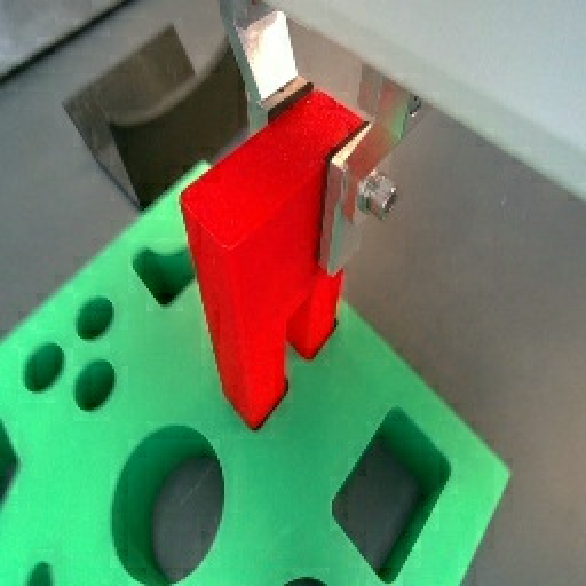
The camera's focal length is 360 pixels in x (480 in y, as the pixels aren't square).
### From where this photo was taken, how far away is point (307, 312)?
16.5 cm

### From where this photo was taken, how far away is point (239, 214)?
10.6 cm

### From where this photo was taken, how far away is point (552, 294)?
25.8 cm

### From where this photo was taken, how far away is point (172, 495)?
20.9 cm

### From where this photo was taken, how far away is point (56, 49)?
39.5 cm

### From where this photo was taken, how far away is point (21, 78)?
37.6 cm

